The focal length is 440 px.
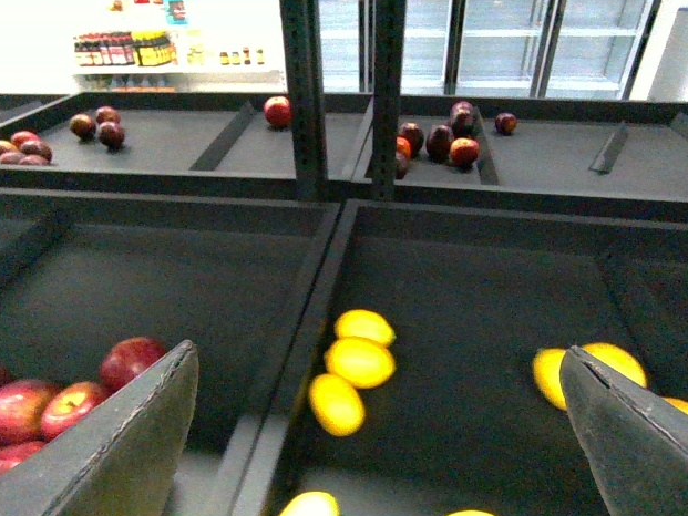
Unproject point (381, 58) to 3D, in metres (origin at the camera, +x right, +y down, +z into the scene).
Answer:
(0.064, -0.340, 0.750)

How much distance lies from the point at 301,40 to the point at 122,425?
2.531ft

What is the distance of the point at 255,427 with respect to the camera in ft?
1.487

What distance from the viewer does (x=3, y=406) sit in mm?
488

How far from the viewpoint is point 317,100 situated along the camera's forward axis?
810 millimetres

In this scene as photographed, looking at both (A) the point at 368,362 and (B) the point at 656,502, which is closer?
(B) the point at 656,502

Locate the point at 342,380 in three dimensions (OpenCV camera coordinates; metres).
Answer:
(-0.001, 0.156, 0.561)

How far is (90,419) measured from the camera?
72 millimetres

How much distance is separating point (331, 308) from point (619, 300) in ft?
1.556

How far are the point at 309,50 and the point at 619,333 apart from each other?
2.217ft

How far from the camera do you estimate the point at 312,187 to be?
889 mm

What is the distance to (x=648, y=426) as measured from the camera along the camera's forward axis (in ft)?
0.245

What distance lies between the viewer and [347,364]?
1.884 feet

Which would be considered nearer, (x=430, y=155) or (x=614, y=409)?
(x=614, y=409)

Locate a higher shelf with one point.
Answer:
[486,156]

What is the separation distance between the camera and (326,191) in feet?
3.048

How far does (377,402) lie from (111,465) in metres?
0.536
